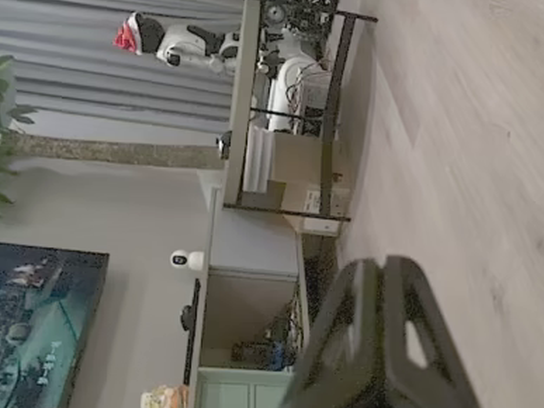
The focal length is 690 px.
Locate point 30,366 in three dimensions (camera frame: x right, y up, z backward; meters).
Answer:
(-0.837, -0.570, -2.634)

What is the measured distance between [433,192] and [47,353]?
168.9 centimetres

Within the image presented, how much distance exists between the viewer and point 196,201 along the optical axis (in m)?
3.33

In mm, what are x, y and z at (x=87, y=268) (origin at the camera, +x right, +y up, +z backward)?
(-738, -260, -3004)

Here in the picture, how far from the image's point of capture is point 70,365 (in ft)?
8.63

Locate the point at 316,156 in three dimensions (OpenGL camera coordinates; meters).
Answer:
(0.169, 0.171, -2.583)

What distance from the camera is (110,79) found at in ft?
13.51

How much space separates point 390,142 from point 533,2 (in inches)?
36.44

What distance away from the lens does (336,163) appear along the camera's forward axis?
2.80 metres

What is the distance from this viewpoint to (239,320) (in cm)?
257.8

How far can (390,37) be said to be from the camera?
2.14 meters

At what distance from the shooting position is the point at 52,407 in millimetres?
2499

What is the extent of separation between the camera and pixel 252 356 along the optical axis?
258.2 cm

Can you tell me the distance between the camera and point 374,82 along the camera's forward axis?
7.672 feet
